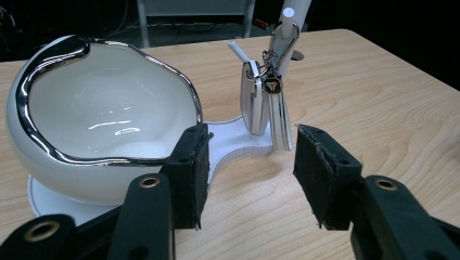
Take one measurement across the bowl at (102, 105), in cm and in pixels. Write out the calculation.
Real size ~ 12.8 cm
Edge pixels: (37, 179), (147, 55)
Apparent size = sqrt((147 - 37)**2 + (179 - 55)**2) = 166 px
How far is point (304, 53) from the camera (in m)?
0.482
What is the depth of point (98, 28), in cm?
158.5
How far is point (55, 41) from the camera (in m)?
0.153
